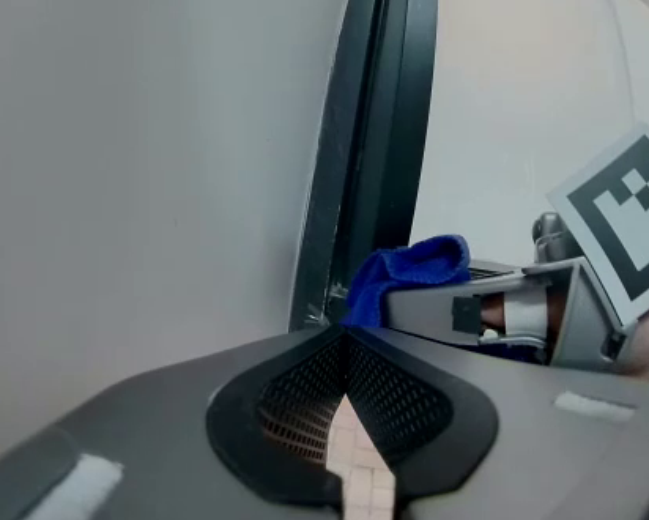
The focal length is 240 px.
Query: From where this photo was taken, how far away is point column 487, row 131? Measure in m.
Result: 0.237 meters.
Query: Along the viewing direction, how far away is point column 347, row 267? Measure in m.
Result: 0.247 meters.
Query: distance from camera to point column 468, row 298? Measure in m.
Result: 0.110 meters.
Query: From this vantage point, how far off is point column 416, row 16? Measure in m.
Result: 0.152 meters.
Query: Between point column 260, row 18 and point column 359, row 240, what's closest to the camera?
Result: Point column 260, row 18.
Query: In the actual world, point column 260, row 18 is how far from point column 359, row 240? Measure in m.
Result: 0.196 meters.
